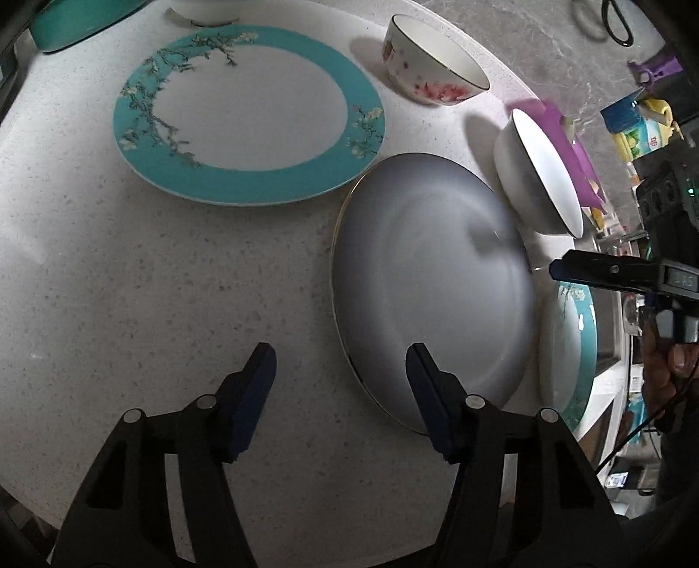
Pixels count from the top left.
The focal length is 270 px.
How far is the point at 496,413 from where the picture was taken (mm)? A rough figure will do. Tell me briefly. Around 66 millimeters.
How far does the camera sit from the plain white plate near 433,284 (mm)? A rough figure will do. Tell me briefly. About 176 millimeters.
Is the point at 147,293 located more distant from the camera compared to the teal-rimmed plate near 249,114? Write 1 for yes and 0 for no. 0
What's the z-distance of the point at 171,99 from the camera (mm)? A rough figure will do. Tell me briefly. About 127 millimeters.
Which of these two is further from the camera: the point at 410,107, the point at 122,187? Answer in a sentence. The point at 410,107 is farther.
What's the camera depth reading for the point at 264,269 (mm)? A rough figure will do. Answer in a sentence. The point at 264,269 sits about 146 millimeters away.
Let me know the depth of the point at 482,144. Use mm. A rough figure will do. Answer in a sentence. I'd estimate 267 millimeters.
